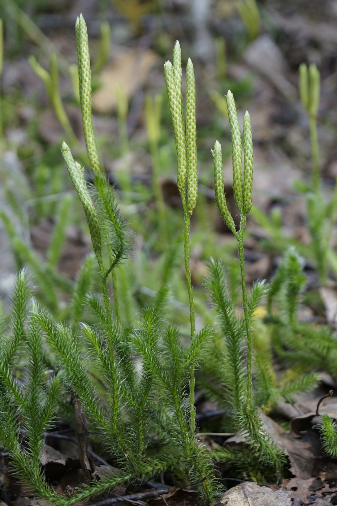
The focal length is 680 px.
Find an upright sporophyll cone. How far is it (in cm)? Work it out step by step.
Location: (86, 93)
Endpoints: (80, 16), (95, 173)
Size in the image = sqrt((95 - 80)^2 + (173 - 16)^2) = 158 px
Physical size ≈ 4.4 cm
Distance = focal length * physical size / size in the image = 680 * 4.4 / 158 = 18.9 cm
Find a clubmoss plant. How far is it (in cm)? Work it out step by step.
Location: (189, 203)
Endpoints: (178, 44), (210, 497)
Size in the image = sqrt((210 - 178)^2 + (497 - 44)^2) = 454 px
Physical size ≈ 12.7 cm
Distance = focal length * physical size / size in the image = 680 * 12.7 / 454 = 19.0 cm
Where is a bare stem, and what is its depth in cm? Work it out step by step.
Location: (246, 308)
Endpoints: (242, 216), (251, 404)
Size in the image = sqrt((251 - 242)^2 + (404 - 216)^2) = 188 px
Physical size ≈ 5.5 cm
Distance = focal length * physical size / size in the image = 680 * 5.5 / 188 = 19.9 cm
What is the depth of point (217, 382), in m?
0.246
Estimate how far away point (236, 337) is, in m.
0.211
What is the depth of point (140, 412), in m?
0.200
